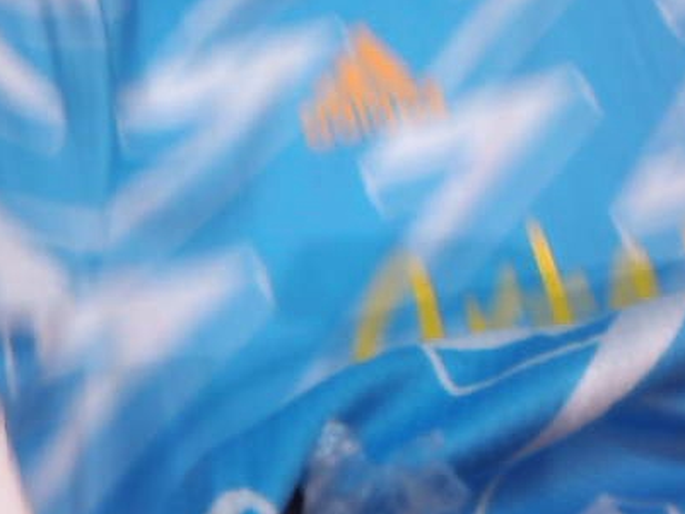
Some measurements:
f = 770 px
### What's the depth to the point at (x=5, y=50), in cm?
27.0 centimetres

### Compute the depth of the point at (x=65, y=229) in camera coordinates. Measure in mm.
259 millimetres

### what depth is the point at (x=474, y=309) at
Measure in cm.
26.4 centimetres

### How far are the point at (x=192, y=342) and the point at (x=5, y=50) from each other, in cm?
12.4 centimetres

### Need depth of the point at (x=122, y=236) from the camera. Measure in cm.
26.0 centimetres

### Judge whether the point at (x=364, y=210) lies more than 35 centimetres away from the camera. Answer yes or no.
no

